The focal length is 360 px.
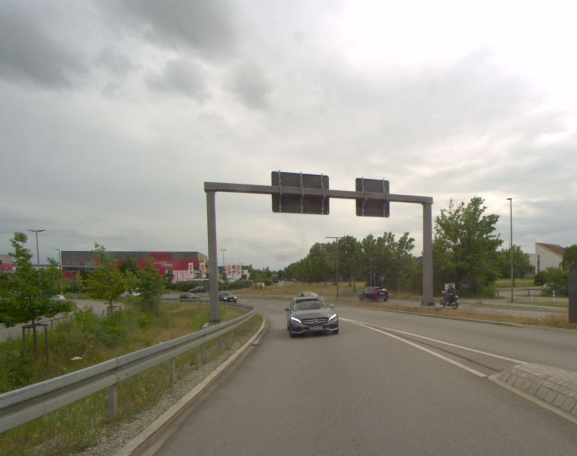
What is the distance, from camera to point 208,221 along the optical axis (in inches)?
729

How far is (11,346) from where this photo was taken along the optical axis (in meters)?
16.7

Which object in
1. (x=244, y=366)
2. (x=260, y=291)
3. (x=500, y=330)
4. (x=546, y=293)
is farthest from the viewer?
(x=260, y=291)

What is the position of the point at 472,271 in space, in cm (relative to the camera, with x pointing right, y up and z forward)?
(1856, -404, 3314)

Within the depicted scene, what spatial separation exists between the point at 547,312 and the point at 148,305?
3462 centimetres

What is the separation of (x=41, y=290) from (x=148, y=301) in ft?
66.0

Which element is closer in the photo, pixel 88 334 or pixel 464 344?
pixel 464 344

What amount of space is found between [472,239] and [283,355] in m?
29.7

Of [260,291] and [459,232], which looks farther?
[260,291]

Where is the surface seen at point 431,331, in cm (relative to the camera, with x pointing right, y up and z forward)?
(516, -363, 1182)

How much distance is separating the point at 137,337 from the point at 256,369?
72.8ft

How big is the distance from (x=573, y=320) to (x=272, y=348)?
906cm

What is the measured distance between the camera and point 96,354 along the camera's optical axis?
20842 millimetres

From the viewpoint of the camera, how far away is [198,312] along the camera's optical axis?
46070 millimetres

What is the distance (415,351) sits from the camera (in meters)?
8.49

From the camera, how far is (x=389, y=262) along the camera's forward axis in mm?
48850

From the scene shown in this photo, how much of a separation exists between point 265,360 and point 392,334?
518 centimetres

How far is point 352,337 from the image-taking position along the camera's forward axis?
1231 cm

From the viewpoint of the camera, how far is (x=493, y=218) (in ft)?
107

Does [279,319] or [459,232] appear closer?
[279,319]

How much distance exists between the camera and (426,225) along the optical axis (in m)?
19.7

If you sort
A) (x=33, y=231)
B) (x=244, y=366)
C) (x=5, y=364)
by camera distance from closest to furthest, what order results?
(x=244, y=366), (x=5, y=364), (x=33, y=231)

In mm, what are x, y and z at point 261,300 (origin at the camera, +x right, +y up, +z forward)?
(-3445, -10104, 51422)
